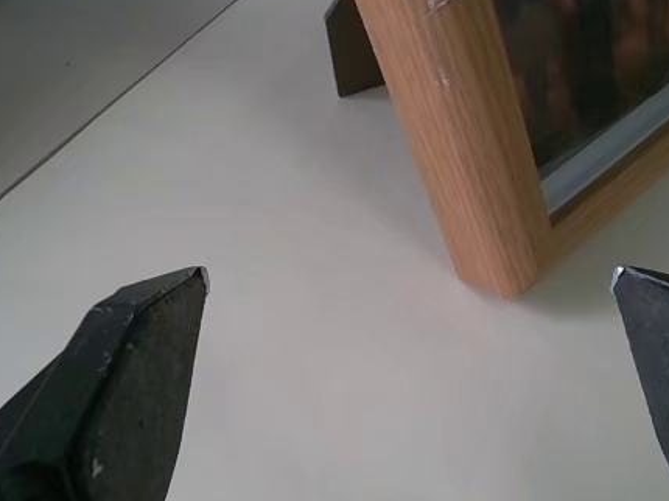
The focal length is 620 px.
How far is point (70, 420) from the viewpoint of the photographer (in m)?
0.063

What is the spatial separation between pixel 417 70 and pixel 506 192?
3.6 cm

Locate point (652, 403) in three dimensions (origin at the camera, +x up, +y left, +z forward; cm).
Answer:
(-2.3, -4.8, 8.9)

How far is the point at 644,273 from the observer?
0.096 meters

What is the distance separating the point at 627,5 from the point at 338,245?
0.111m

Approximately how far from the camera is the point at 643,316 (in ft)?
0.308

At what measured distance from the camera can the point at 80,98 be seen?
25.5 cm

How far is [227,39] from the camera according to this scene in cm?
26.7

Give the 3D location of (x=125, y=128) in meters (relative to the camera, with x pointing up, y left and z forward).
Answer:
(0.047, 0.080, 0.240)

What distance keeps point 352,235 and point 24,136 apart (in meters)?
0.145

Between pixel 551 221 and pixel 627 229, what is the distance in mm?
35

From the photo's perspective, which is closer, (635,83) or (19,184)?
(635,83)

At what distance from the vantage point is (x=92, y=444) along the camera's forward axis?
6.3 cm

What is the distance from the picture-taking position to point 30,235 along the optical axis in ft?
0.693

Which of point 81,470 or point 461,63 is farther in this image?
point 461,63

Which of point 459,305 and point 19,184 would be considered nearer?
point 459,305

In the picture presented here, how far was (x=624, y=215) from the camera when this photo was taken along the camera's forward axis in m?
0.183
